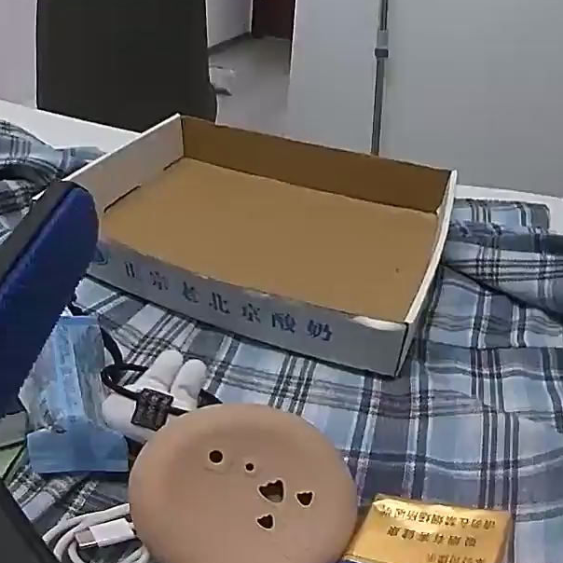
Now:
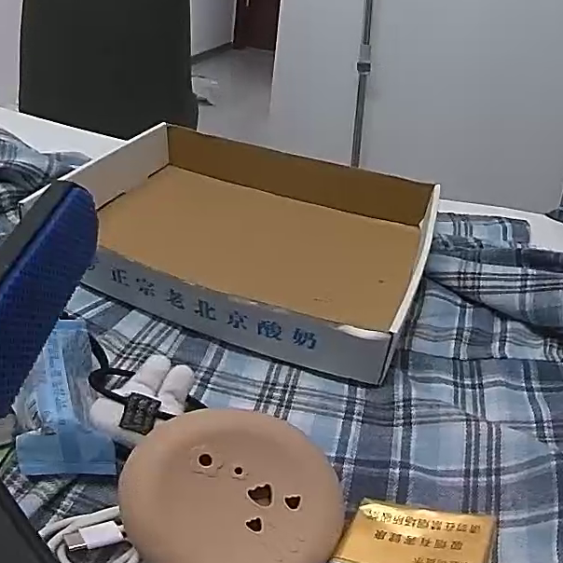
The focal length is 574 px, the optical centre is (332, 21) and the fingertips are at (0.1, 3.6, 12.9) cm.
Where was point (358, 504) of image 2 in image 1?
[372, 500]
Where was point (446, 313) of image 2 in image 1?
[463, 302]
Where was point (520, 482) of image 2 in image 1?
[538, 475]
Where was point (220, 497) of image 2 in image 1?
[231, 494]
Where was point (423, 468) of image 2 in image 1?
[439, 461]
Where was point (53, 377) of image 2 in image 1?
[64, 374]
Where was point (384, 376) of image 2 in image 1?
[400, 367]
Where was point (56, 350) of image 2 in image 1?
[67, 347]
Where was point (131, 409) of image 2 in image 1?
[143, 405]
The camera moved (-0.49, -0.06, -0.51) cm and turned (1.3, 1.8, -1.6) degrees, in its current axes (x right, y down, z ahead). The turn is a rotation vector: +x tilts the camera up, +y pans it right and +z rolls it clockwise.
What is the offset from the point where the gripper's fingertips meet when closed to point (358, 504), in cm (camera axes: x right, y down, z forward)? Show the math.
Match in image 1: (372, 500)
Lens distortion: too large to triangulate
Estimated depth: about 17.5 cm
Right of the camera: about 1.1 cm
Down from the camera: about 20.1 cm
From the fingertips = (right, down, depth) - fingertips = (1.1, 20.1, 17.5) - (0.1, 3.6, 12.9) = (1.0, 16.5, 4.6) cm
Would closing now pinch that exact spot? no
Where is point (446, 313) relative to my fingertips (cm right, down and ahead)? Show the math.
Match in image 1: (463, 302)
Lens distortion: too large to triangulate
Estimated depth: about 33.0 cm
Right of the camera: about 7.3 cm
Down from the camera: about 18.8 cm
From the fingertips = (right, down, depth) - fingertips = (7.3, 18.8, 33.0) - (0.1, 3.6, 12.9) = (7.2, 15.2, 20.1) cm
Would closing now pinch that exact spot? no
